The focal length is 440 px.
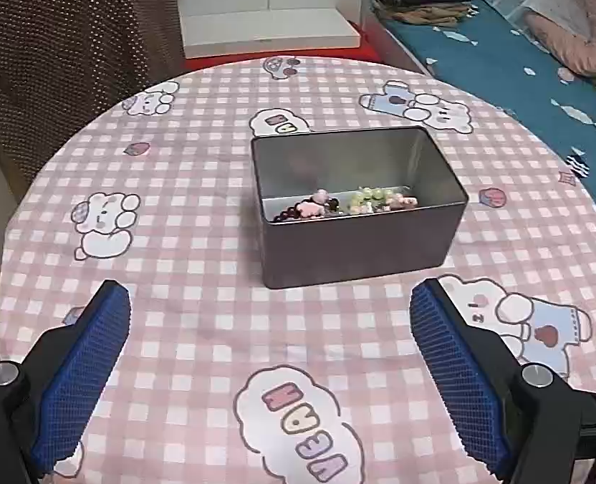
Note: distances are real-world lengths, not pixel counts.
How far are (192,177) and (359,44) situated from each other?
121.1 centimetres

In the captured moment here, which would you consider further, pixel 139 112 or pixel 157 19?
pixel 157 19

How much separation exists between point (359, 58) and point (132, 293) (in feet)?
4.239

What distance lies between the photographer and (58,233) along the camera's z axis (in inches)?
13.51

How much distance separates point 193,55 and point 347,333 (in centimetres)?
131.4

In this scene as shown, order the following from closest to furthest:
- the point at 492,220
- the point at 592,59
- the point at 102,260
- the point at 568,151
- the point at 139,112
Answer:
the point at 102,260
the point at 492,220
the point at 139,112
the point at 568,151
the point at 592,59

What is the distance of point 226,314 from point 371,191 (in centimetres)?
16.6

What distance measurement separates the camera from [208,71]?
536 millimetres

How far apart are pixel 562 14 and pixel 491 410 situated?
168.9cm

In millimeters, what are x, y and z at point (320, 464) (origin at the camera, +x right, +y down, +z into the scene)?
(14, 131, 236)

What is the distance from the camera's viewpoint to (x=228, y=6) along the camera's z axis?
1506 mm

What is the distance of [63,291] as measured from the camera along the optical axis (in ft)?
0.998

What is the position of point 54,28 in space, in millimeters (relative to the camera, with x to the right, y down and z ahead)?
(-509, -429, 740)

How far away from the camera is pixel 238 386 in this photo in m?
0.268

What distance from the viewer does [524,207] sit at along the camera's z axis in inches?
15.15

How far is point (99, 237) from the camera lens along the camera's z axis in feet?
1.130

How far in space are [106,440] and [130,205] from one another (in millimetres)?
210

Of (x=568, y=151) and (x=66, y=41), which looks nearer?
(x=66, y=41)

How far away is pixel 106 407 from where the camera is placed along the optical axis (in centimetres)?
24.8

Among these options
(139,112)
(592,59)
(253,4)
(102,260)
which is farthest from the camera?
(253,4)

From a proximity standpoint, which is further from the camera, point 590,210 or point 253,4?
point 253,4

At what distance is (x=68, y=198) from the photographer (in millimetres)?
371

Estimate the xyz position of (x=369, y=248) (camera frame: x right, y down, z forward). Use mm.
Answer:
(49, 5, 301)
